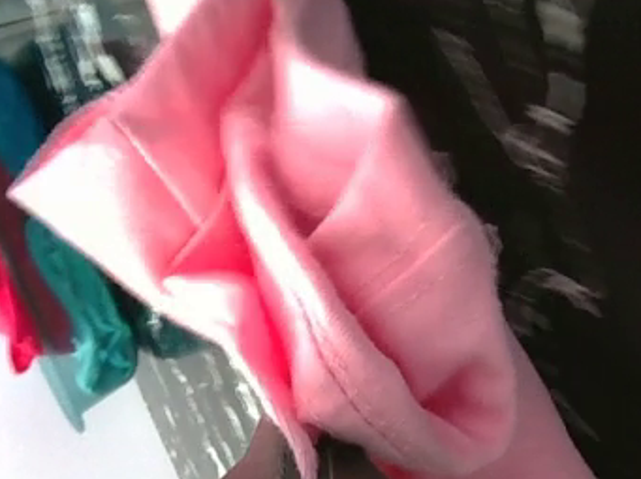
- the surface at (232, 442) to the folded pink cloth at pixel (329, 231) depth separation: 16.1 inches.
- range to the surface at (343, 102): 4.6 inches.
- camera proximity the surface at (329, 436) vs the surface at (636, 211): The surface at (329, 436).
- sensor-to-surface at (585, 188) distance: 5.9 inches.
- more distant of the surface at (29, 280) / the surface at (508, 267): The surface at (29, 280).
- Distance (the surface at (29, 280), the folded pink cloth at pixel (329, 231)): 20.4 inches.
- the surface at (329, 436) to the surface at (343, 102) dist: 2.1 inches.
